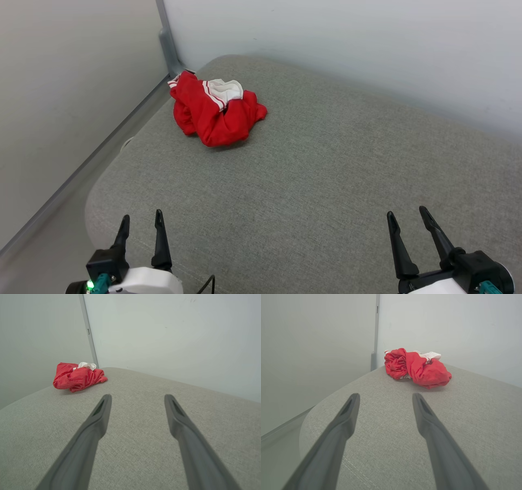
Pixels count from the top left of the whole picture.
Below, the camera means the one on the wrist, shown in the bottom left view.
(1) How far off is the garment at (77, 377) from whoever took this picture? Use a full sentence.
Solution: The garment at (77, 377) has a depth from the camera of 40.2 cm.
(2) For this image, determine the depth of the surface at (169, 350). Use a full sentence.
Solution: The estimated depth of the surface at (169, 350) from the camera is 59.5 cm.
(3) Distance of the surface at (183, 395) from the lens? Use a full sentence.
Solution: The picture puts the surface at (183, 395) at a depth of 36.0 cm.
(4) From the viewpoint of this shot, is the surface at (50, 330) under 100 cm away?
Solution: yes
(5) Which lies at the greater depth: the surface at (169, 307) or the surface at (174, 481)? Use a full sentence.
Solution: Of the two, the surface at (169, 307) and the surface at (174, 481), the farther is the surface at (169, 307).
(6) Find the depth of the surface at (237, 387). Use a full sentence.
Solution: The distance between the lens and the surface at (237, 387) is 46.1 cm.
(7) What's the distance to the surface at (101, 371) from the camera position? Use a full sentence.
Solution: In camera coordinates, the surface at (101, 371) has a depth of 49.7 cm.
